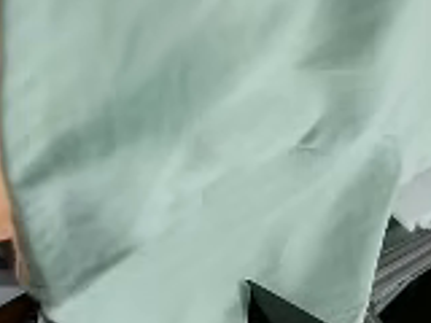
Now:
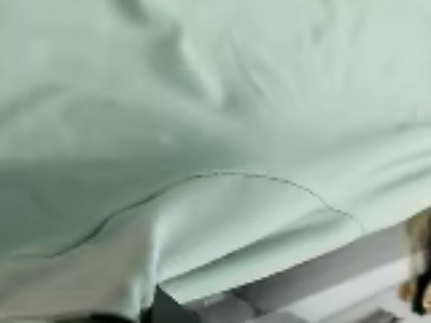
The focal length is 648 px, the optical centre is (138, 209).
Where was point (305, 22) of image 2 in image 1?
out of view
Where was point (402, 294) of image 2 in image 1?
out of view
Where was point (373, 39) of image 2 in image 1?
out of view
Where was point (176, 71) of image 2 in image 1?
out of view
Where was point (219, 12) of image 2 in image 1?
out of view
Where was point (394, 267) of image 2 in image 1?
out of view
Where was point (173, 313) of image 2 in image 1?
on the gripper
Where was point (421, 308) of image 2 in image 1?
out of view
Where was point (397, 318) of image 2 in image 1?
out of view
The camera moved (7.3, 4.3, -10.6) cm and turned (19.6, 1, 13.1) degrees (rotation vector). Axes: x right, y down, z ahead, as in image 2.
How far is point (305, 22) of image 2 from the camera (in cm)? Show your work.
Same point in image 1: out of view, so can't triangulate
Depth ≈ 42.8 cm
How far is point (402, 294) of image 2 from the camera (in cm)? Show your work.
Same point in image 1: out of view, so can't triangulate
Depth ≈ 86.7 cm
